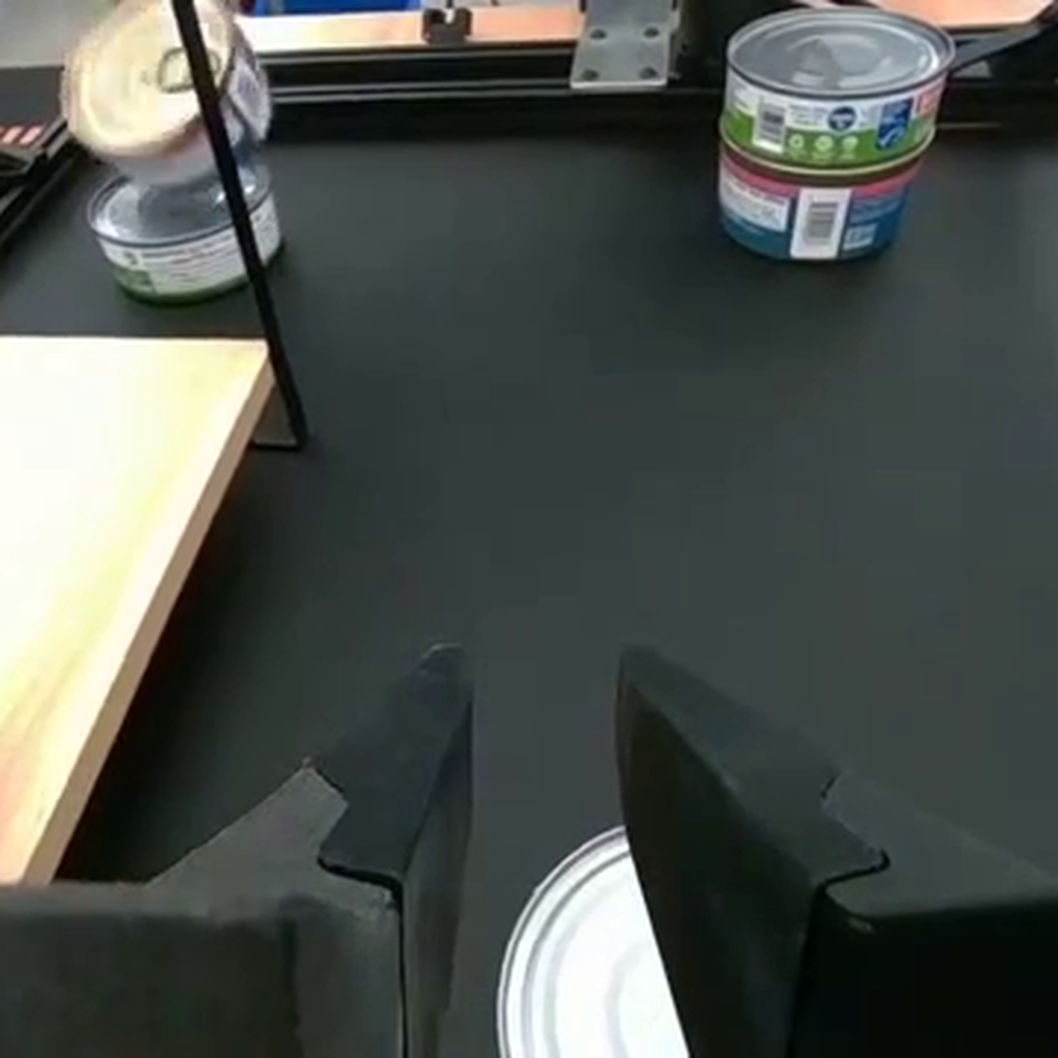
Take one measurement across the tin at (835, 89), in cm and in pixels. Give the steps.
Physical size: about 8.0 cm
Edge pixels: (727, 89), (941, 89)
Apparent size = 941 - 727 = 214 px
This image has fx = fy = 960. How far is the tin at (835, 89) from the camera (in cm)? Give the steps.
Depth = focal length * physical size / apparent size = 960 * 8.0 / 214 = 35.9 cm
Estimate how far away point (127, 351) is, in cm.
33.8
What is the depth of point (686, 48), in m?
0.50
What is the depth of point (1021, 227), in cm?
41.2
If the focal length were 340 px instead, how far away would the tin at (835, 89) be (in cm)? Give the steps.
Depth = focal length * physical size / apparent size = 340 * 8.0 / 214 = 12.7 cm
